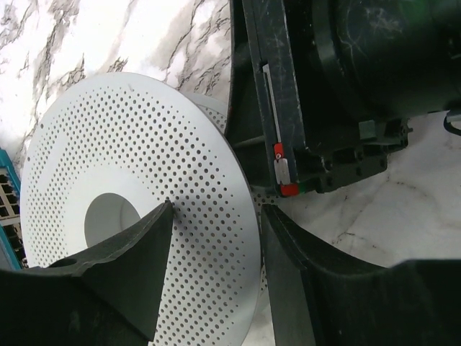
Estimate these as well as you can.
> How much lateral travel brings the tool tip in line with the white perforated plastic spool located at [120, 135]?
Left by 5.9cm
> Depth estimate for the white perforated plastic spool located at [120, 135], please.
16.4cm
